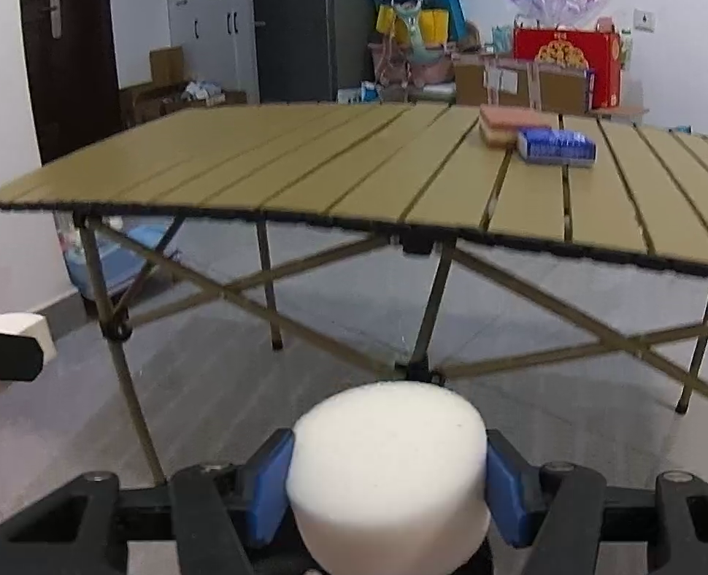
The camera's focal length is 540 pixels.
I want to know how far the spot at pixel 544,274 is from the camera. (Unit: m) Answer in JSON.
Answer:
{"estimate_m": 1.39}
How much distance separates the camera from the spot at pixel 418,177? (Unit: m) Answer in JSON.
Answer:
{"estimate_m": 0.48}
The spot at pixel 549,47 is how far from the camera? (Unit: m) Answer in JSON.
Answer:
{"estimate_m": 1.73}
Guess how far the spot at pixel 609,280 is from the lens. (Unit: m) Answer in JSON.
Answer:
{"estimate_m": 1.35}
